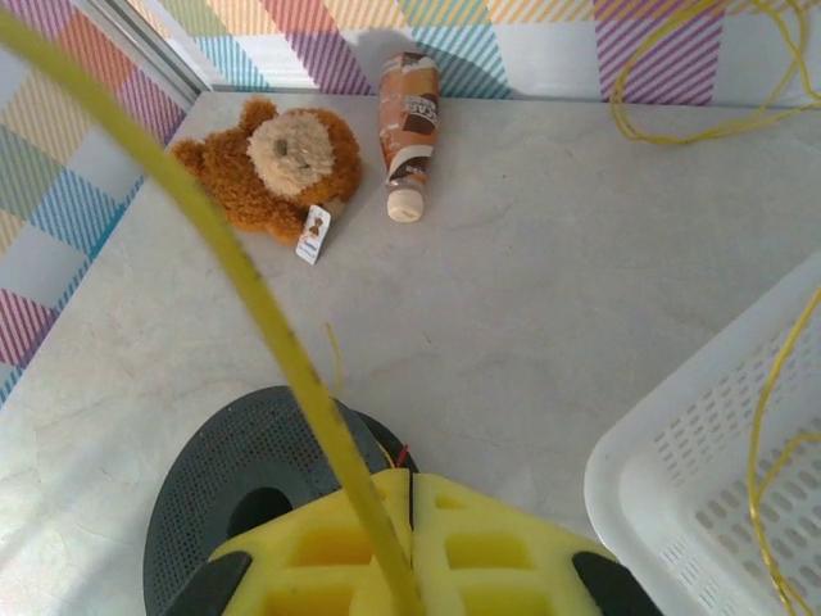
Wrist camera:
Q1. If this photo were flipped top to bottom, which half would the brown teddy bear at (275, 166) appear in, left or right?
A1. left

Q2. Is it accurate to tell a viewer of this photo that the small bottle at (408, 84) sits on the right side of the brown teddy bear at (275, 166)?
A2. yes

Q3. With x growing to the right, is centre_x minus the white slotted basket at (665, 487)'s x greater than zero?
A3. no

